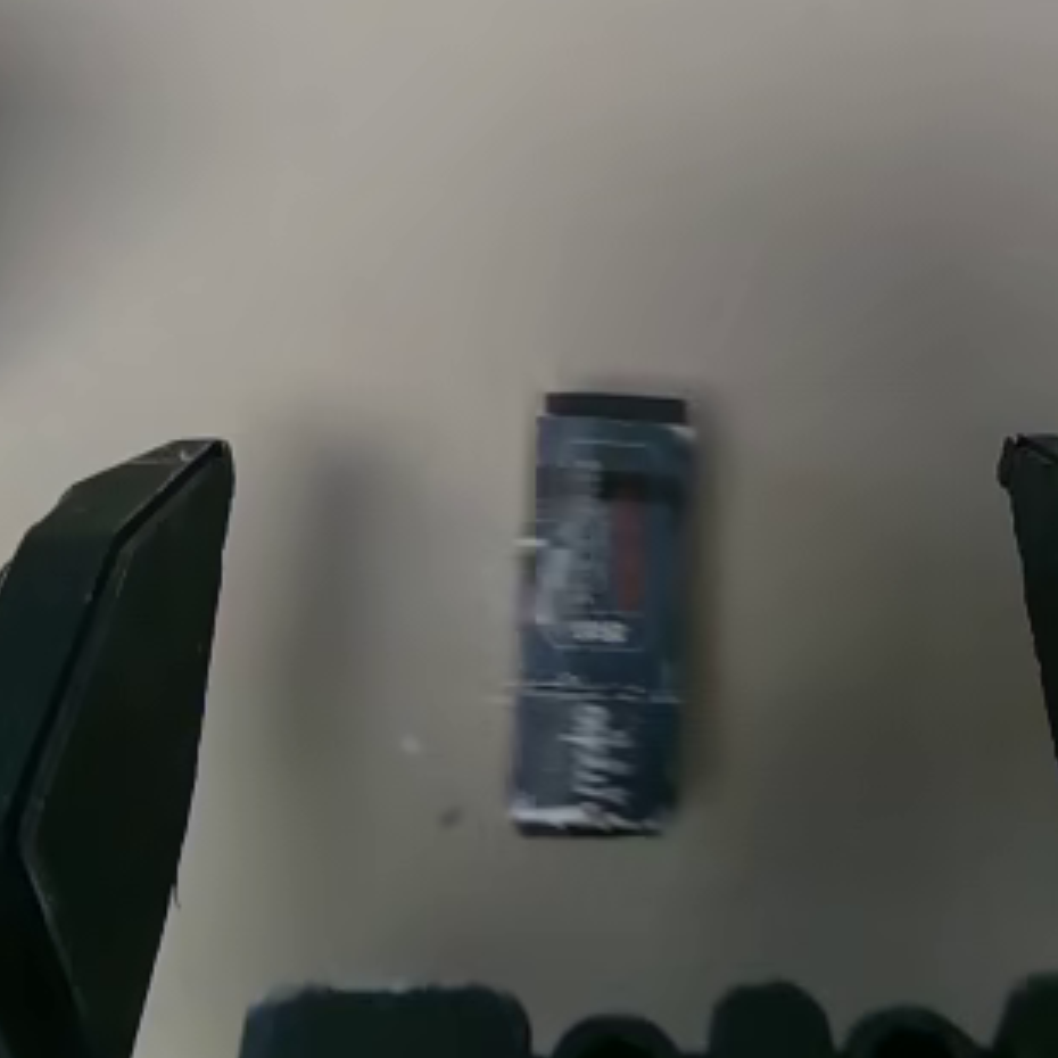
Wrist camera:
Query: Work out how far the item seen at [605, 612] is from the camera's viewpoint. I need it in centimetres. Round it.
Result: 13
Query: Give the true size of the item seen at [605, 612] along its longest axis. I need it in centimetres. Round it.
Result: 4
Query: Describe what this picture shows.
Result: A small, dark blue printed packet or box lies on a plain greyish-beige surface, with the dark jaws of a gripper on either side.
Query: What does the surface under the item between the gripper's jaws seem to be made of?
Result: It is hard to tell for certain, but it looks like a smooth, plain material such as painted board or plastic.
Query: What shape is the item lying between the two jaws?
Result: It is a long, narrow rectangle.
